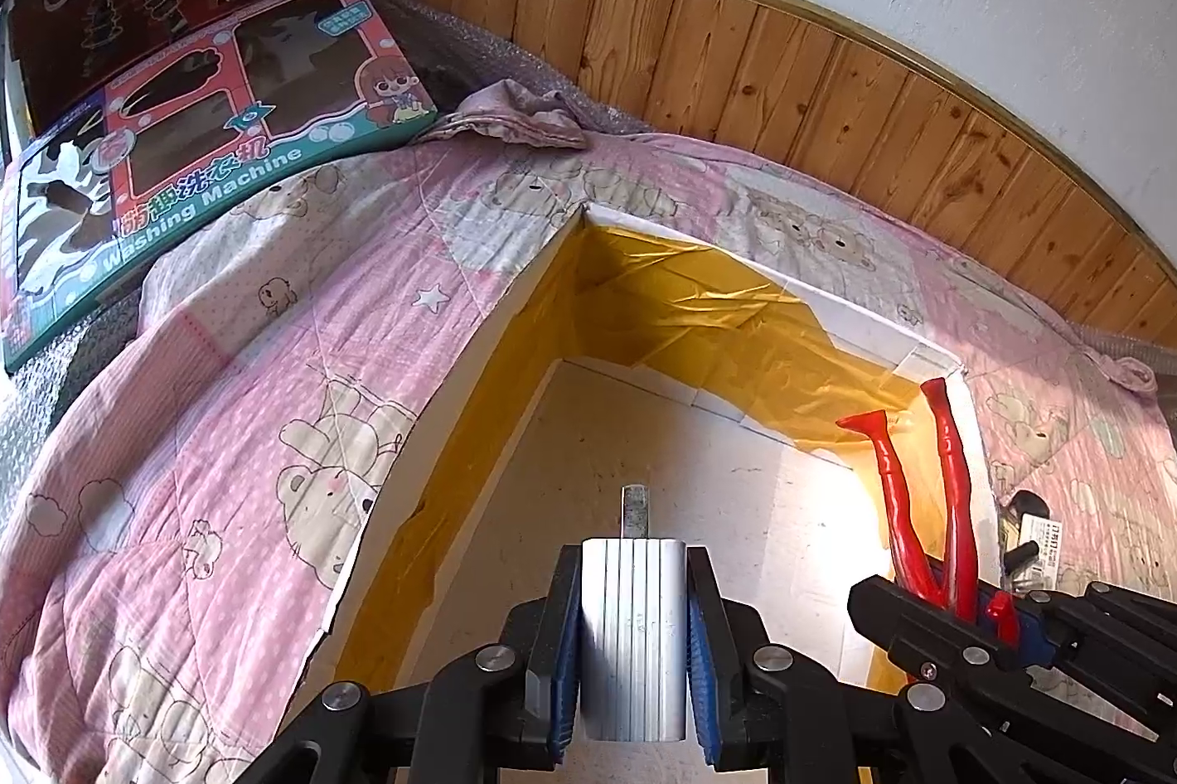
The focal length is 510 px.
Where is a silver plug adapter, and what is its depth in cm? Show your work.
Location: (632, 639)
Endpoints: (581, 612), (687, 613)
Size in pixels = √((687 − 581)² + (613 − 612)²) = 106 px
Actual size ≈ 2.2 cm
Depth = focal length × actual size ÷ size in pixels = 510 × 2.2 ÷ 106 = 10.6 cm
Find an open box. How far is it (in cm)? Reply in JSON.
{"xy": [498, 332], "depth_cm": 20.3}
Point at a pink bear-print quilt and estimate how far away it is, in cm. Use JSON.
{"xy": [243, 380], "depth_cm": 27.2}
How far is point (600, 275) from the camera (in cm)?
27.0
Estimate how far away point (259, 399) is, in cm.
26.7
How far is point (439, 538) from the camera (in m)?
0.209
